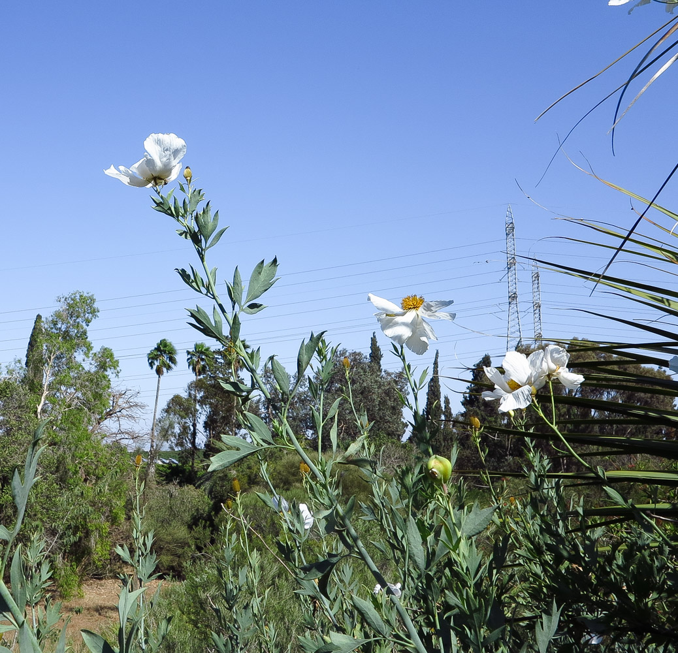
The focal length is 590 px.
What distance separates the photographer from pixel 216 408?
2358 cm

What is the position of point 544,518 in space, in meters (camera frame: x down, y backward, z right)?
(0.39, -1.21, 0.42)

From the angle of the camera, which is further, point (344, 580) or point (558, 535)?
point (344, 580)

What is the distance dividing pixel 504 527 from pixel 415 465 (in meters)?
0.69

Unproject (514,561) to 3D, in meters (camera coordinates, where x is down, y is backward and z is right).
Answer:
(0.74, -1.86, 0.55)

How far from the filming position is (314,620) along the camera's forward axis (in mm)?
1465

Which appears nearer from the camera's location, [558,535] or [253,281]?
[253,281]

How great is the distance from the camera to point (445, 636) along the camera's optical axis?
0.80 meters

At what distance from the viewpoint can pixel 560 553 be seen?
1.14 meters

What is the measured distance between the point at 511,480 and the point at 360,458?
901 cm

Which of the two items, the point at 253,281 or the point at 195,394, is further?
the point at 195,394

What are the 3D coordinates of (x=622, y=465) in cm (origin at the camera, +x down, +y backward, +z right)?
(237, -1016, 485)

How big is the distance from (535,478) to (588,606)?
1.01 feet

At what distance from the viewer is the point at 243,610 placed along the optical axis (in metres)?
2.04

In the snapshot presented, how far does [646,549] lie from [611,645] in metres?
0.23

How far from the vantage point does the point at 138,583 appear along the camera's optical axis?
3533 millimetres

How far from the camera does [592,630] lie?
40.2 inches

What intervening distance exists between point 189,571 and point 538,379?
26.6 ft

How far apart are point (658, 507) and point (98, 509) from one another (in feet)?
46.2

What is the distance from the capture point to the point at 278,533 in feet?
32.6

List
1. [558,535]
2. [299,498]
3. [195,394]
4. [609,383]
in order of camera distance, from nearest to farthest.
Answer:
[558,535] < [609,383] < [299,498] < [195,394]

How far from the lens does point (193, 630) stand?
6.81m

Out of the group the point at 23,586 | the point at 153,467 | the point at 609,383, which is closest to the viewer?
the point at 23,586
